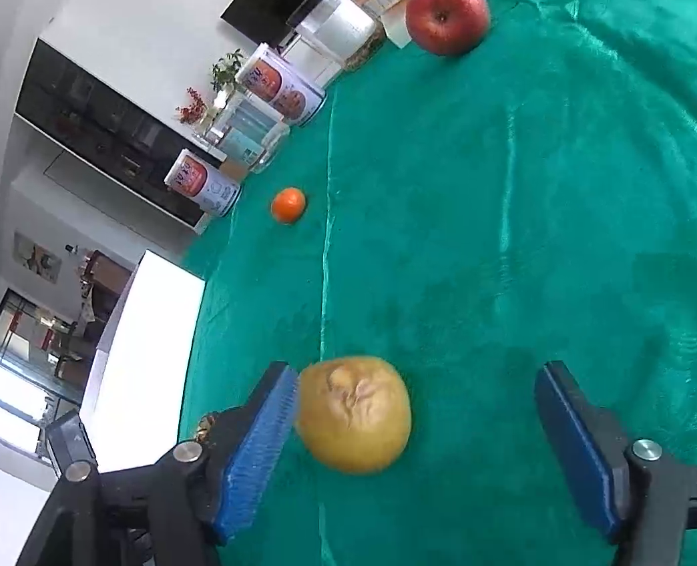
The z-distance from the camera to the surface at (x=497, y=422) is 14.0cm.
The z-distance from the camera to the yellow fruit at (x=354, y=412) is 15.1cm.
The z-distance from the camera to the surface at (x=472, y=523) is 12.7cm.
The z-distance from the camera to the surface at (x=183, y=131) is 301.5cm.
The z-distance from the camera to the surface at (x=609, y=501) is 5.6cm.
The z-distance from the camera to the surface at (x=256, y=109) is 56.2cm.
